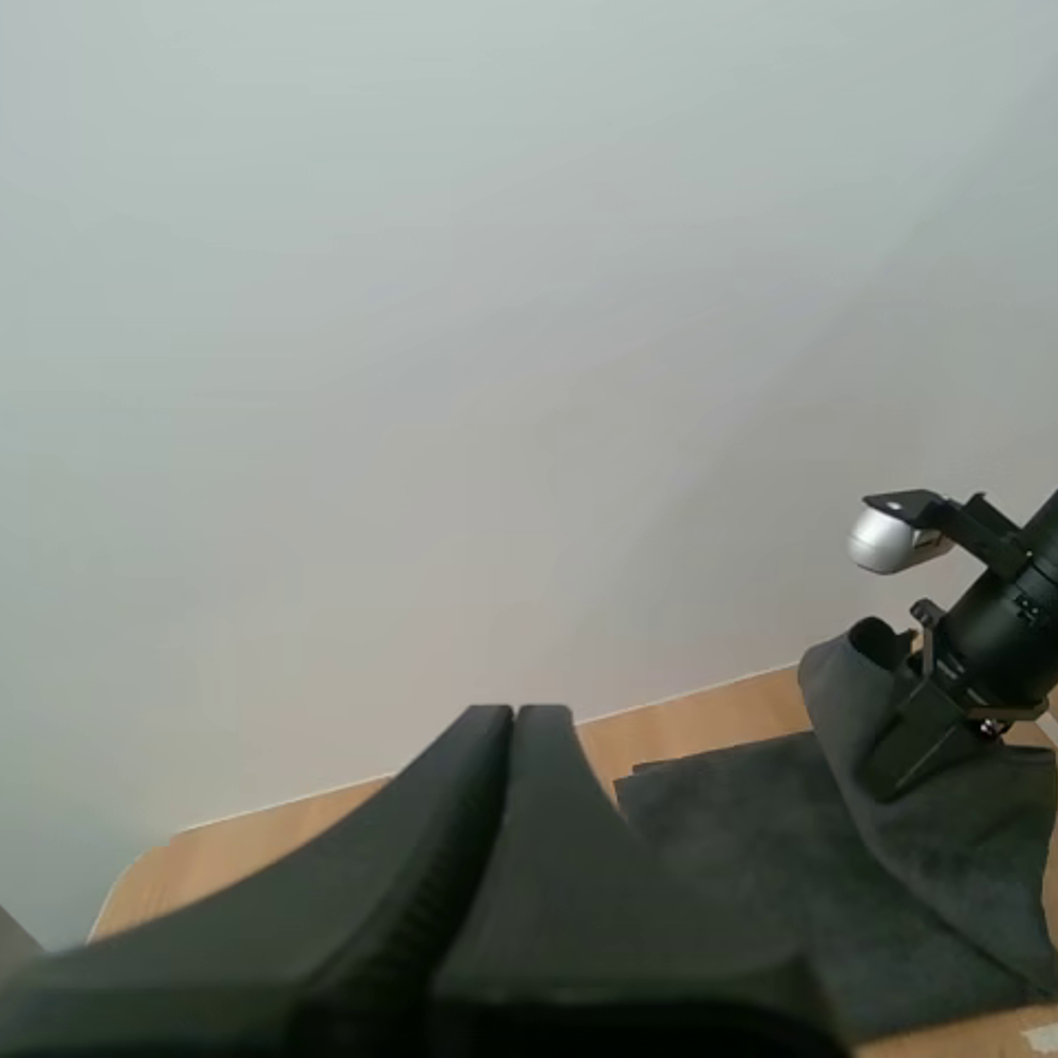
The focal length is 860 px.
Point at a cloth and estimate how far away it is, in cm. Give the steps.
Pixel: (913, 893)
Edge pixels: (786, 736), (1057, 997)
Apparent size = sqrt((1057 - 786)^2 + (997 - 736)^2) = 376 px
True size ≈ 21.1 cm
Depth = focal length * true size / apparent size = 860 * 21.1 / 376 = 48.3 cm
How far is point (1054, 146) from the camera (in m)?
0.491
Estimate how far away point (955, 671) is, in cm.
38.5
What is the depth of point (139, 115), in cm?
41.6
